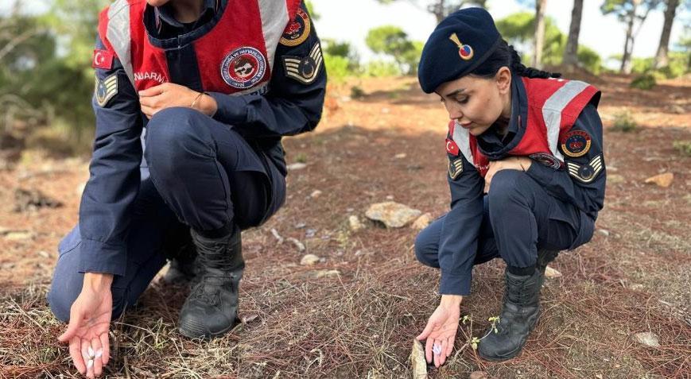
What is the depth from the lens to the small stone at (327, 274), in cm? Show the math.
Edge pixels: (315, 275), (340, 273)
True size across the line of sight ≈ 10.8 cm
Apparent size = sqrt((340 - 315)^2 + (275 - 273)^2) = 25 px
Focal length ≈ 500 px
Depth = focal length * true size / apparent size = 500 * 10.8 / 25 = 216.0 cm
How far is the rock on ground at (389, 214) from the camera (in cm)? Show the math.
Edge pixels: (369, 206), (412, 222)
True size across the line of sight ≈ 27.1 cm
Apparent size = sqrt((412 - 369)^2 + (222 - 206)^2) = 46 px
Depth = focal length * true size / apparent size = 500 * 27.1 / 46 = 294.6 cm
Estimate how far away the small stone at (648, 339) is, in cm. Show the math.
Edge pixels: (634, 337), (658, 340)
True size across the line of sight ≈ 8.0 cm
Apparent size = sqrt((658 - 634)^2 + (340 - 337)^2) = 24 px
Depth = focal length * true size / apparent size = 500 * 8.0 / 24 = 166.7 cm
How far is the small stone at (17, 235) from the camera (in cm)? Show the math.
Edge pixels: (4, 235), (33, 235)
True size across the line of sight ≈ 23.0 cm
Apparent size = 33 - 4 = 29 px
Depth = focal length * true size / apparent size = 500 * 23.0 / 29 = 396.6 cm
